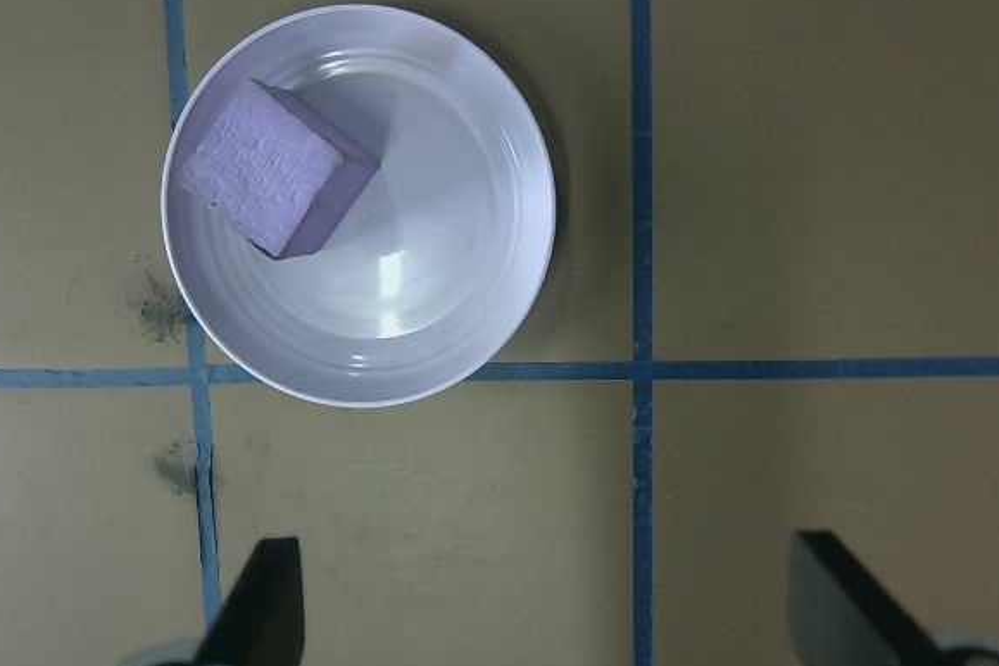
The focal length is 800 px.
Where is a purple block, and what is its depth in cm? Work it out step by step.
Location: (275, 168)
Endpoints: (216, 122), (339, 220)
Span in pixels = √((339 − 216)² + (220 − 122)²) = 157 px
True span ≈ 7.6 cm
Depth = focal length × true span ÷ span in pixels = 800 × 7.6 ÷ 157 = 38.7 cm
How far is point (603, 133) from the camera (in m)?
0.41
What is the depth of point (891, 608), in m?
0.12
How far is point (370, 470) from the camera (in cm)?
43.7
